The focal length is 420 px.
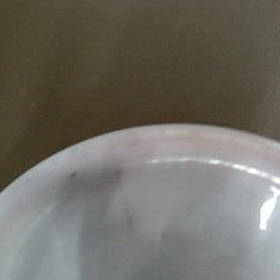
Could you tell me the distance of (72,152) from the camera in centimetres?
15.0

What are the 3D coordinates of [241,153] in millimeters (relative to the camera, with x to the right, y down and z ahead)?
(36, 5, 144)

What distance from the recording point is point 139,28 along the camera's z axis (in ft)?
0.524

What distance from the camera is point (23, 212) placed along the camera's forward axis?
15.9 cm

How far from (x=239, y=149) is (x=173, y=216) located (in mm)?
36

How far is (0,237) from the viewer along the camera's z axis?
0.160m

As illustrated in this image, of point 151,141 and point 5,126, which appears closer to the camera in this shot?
point 151,141

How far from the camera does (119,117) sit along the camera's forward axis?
6.40 inches

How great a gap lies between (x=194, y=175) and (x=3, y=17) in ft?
0.301

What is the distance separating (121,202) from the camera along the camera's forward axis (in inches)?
6.27

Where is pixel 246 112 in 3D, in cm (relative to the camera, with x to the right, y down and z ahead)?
(4.0, -1.0, 15.5)

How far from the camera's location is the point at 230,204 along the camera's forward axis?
0.498ft

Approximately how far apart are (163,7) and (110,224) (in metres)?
0.083

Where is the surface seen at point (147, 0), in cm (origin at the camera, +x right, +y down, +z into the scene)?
(0.3, -5.0, 15.9)

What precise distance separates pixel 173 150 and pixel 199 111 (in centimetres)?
1.9

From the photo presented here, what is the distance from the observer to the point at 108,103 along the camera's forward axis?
0.536 ft

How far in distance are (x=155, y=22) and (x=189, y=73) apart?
2.2cm

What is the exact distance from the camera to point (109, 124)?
16.4cm

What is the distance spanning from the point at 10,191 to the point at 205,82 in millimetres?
80
